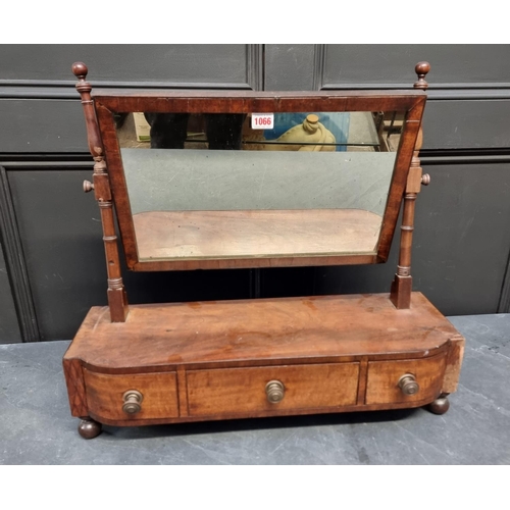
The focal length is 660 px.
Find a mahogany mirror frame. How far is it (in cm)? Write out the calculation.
Pixel: (255, 105)
Endpoints: (108, 160), (411, 154)
Size in pixels = √((411 − 108)² + (160 − 154)²) = 303 px
Real size ≈ 39.1 cm
Depth = focal length × real size ÷ size in pixels = 660 × 39.1 ÷ 303 = 85.2 cm
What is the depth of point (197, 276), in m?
1.176
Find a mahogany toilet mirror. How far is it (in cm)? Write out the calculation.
Pixel: (254, 221)
Endpoints: (70, 396), (425, 99)
Size in pixels = √((425 − 70)² + (396 − 99)²) = 463 px
Real size ≈ 64.0 cm
Depth = focal length × real size ÷ size in pixels = 660 × 64.0 ÷ 463 = 91.2 cm
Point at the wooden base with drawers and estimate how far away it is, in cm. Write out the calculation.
Pixel: (260, 360)
Endpoints: (64, 369), (462, 348)
Size in pixels = √((462 − 64)² + (369 − 348)²) = 399 px
Real size ≈ 55.0 cm
Depth = focal length × real size ÷ size in pixels = 660 × 55.0 ÷ 399 = 91.0 cm
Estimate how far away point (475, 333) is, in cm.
120.1
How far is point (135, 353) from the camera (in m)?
0.899
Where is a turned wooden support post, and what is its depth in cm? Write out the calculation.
Pixel: (103, 199)
Endpoints: (81, 62), (121, 321)
Size in pixels = √((121 − 81)² + (321 − 62)²) = 262 px
Real size ≈ 36.1 cm
Depth = focal length × real size ÷ size in pixels = 660 × 36.1 ÷ 262 = 90.9 cm
